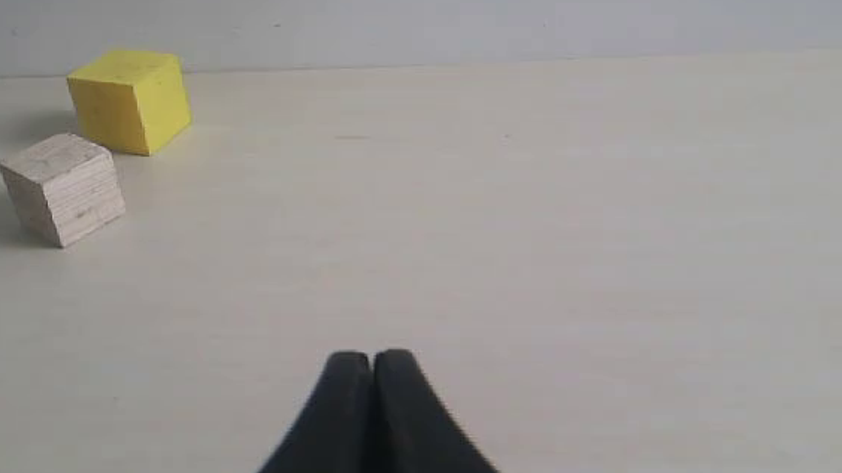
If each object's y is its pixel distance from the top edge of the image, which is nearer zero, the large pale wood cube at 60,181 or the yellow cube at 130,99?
the yellow cube
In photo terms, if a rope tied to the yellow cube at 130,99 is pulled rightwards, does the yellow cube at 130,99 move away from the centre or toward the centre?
toward the centre
